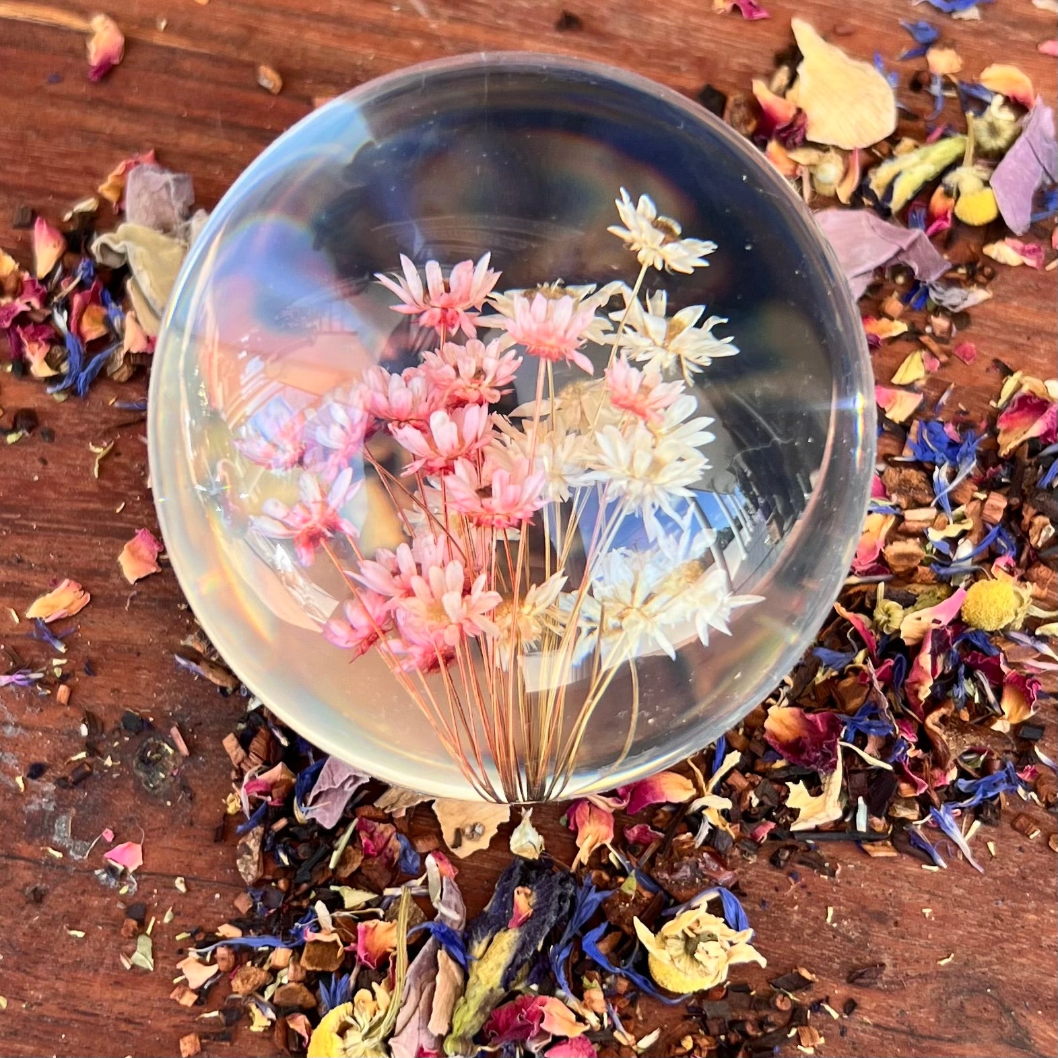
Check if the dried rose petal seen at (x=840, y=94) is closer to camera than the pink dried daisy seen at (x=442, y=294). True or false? false
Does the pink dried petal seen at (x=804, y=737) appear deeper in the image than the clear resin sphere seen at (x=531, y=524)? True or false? true
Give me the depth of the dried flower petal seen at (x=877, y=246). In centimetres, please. 16.1 centimetres
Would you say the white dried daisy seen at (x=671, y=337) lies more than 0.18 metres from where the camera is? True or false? false
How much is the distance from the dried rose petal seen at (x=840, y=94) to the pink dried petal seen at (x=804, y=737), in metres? 0.081 metres
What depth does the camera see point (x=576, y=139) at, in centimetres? 14.2 centimetres
